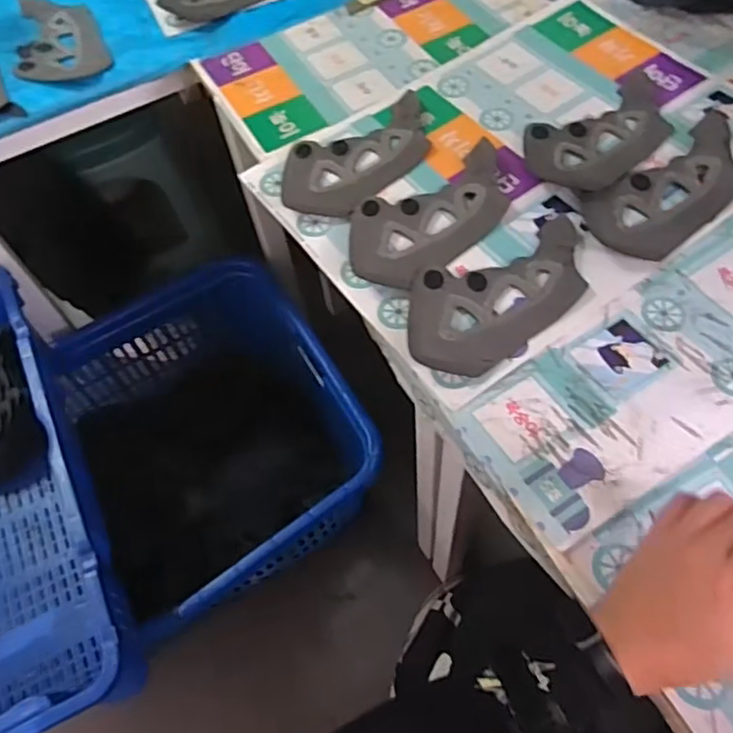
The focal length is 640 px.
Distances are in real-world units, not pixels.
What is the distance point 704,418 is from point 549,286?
0.605 feet

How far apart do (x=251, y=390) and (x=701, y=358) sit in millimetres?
806

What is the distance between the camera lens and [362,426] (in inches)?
39.66

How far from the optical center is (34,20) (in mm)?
947

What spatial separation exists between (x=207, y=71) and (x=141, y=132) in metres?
0.538

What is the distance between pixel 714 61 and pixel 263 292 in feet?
2.609

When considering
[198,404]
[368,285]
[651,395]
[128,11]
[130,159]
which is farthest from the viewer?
[130,159]

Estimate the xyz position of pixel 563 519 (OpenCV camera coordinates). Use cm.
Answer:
(15.8, 12.3, 51.6)

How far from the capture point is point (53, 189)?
125.8 cm

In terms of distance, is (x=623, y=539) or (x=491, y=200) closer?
(x=623, y=539)

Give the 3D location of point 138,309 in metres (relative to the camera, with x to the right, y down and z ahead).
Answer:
(-0.424, -0.106, 1.199)

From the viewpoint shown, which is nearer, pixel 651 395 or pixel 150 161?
pixel 651 395

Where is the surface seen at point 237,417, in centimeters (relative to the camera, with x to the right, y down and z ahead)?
(-23.7, 9.4, 118.4)

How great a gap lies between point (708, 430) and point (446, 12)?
0.677m

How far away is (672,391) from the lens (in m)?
0.572

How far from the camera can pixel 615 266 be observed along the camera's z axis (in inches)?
25.45

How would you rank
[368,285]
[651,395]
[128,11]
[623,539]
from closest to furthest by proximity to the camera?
1. [623,539]
2. [651,395]
3. [368,285]
4. [128,11]

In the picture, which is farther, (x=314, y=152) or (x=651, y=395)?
(x=314, y=152)

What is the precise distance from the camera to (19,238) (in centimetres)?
123.8

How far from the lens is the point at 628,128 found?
0.753 metres

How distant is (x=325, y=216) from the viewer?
0.706m

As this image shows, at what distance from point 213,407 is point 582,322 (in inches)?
29.99

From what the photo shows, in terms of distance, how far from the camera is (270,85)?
0.836m
